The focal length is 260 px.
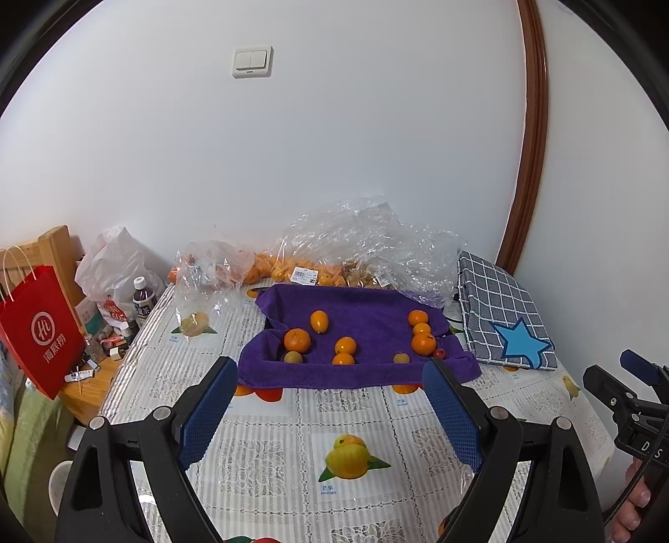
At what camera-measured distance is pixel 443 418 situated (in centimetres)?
8.7

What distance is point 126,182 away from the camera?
1.606 feet

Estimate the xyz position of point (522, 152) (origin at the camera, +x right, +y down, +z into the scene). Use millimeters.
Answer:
(597, -428, 545)

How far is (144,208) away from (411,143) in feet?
2.363

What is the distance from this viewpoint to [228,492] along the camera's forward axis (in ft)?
0.656

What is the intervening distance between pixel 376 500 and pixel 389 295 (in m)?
0.393

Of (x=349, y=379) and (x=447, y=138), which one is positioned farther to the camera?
(x=447, y=138)

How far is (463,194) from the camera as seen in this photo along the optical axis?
0.621 metres

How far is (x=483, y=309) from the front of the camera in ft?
1.666

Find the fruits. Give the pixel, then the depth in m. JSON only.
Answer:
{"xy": [345, 346], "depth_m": 0.391}

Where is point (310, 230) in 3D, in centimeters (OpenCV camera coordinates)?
(-4.7, -13.9, 58.8)

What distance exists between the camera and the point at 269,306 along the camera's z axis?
0.442 m

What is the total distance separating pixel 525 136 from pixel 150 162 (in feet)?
3.528

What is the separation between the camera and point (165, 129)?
0.445 meters

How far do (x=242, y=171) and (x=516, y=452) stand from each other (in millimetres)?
648

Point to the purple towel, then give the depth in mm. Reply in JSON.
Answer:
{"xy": [368, 318], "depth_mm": 495}

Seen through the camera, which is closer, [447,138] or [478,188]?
[447,138]

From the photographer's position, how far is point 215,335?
16.32 inches

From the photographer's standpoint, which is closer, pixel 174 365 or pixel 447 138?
pixel 174 365
